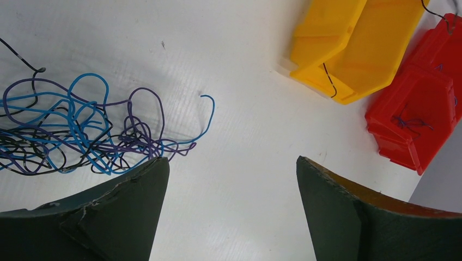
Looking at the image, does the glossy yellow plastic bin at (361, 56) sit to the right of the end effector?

yes

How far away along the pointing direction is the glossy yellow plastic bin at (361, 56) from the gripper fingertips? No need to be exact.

21 cm

